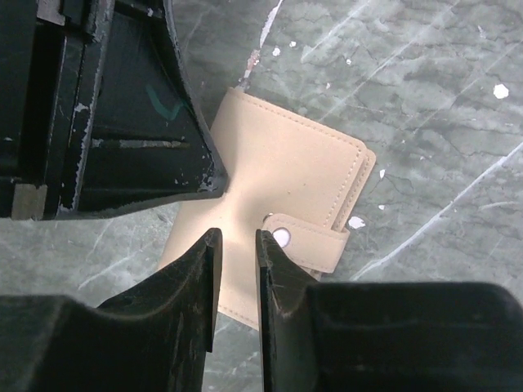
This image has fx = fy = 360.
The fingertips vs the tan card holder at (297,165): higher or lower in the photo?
lower
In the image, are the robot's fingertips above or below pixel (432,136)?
below
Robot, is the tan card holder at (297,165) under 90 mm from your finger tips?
yes
